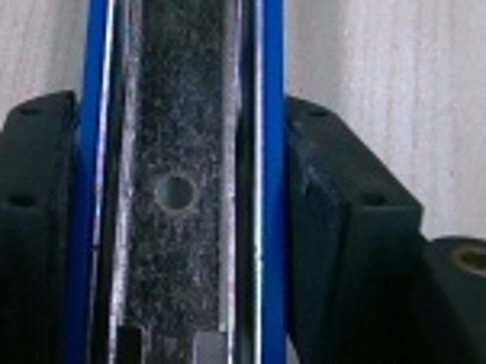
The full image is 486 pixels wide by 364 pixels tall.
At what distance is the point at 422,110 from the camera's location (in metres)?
0.127

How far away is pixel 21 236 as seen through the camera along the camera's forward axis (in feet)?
0.233

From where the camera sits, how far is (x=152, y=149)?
0.087 meters

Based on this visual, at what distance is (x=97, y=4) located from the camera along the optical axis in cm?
8.8

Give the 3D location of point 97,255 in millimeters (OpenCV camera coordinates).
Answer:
(-17, 9, 83)

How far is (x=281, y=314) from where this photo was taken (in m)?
0.083

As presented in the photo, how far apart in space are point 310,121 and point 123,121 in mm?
24

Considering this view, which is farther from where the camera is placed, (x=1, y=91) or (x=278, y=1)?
(x=1, y=91)

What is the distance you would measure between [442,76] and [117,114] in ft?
0.216

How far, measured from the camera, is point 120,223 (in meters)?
0.085

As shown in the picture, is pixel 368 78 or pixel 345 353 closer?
pixel 345 353

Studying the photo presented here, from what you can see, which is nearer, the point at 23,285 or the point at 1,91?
the point at 23,285

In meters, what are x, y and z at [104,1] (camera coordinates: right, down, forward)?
(-0.018, -0.023, 0.089)

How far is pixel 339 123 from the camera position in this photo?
3.65 inches

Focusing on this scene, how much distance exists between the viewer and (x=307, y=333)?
84mm

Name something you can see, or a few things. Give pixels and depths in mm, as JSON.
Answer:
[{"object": "blue stapler", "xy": [178, 168], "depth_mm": 87}]

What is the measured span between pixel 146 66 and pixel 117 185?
16 millimetres
